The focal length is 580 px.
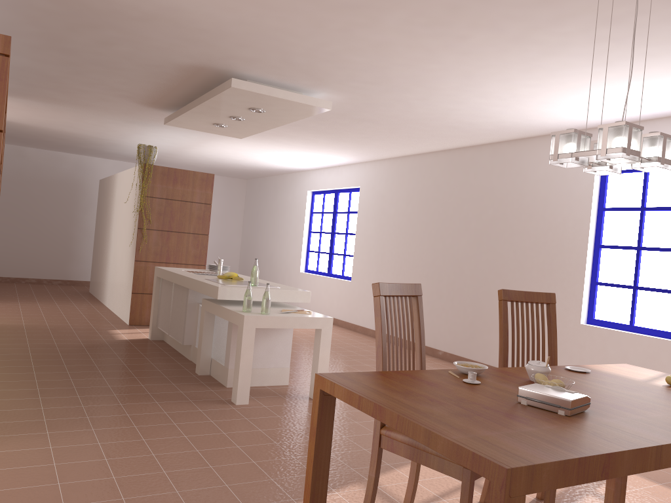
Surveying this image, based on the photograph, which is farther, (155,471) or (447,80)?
(447,80)

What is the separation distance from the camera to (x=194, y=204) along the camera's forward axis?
7462 mm

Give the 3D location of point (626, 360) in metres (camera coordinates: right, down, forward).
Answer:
(2.44, 0.91, 4.86)

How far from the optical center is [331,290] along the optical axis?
30.2 feet

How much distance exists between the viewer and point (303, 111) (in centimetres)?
513

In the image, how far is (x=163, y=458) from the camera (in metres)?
3.06

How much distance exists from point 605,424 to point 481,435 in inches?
19.0

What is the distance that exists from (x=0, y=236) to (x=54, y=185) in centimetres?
129

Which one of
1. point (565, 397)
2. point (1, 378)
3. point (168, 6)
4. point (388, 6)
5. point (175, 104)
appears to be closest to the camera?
point (565, 397)

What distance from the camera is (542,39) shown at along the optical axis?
3.36m

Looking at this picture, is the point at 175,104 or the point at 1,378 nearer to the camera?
the point at 1,378

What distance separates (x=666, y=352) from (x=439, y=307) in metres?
2.73

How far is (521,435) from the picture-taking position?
1539 millimetres

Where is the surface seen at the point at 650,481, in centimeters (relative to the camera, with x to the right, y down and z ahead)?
(184, 134, 339)

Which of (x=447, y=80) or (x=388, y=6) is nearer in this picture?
(x=388, y=6)

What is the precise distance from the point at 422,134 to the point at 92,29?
11.5ft

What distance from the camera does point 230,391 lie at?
4.52 m

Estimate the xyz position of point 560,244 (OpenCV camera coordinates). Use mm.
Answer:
(2140, -65, 5526)

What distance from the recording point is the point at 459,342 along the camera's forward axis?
6605 millimetres

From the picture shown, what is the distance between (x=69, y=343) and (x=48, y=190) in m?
6.14

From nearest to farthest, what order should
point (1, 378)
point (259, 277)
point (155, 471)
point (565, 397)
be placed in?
point (565, 397)
point (155, 471)
point (1, 378)
point (259, 277)

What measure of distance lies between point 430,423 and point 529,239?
465 centimetres

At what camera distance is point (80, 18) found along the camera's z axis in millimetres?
3721
